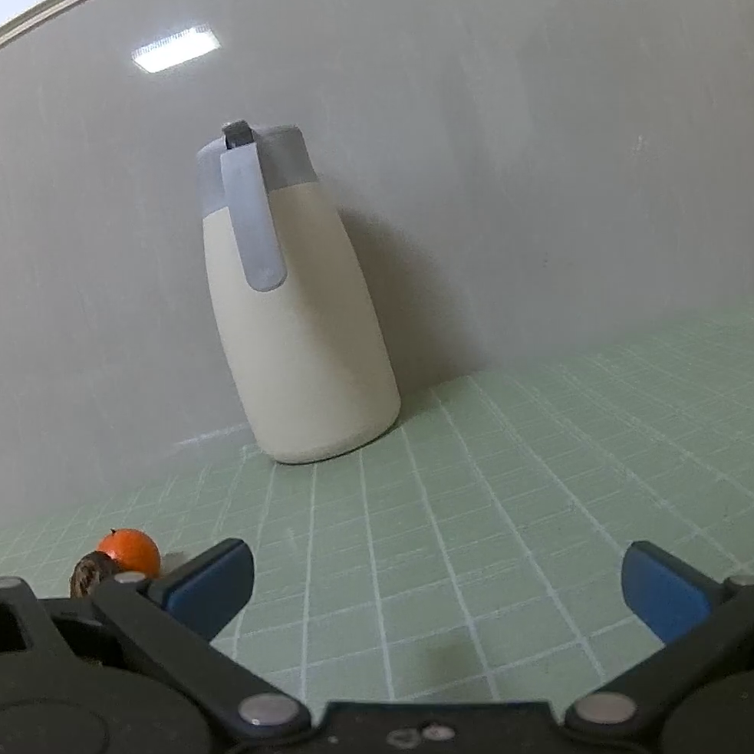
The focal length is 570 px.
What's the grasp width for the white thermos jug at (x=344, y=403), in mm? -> 116
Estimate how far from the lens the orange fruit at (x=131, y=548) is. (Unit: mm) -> 294
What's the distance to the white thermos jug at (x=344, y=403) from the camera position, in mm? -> 423
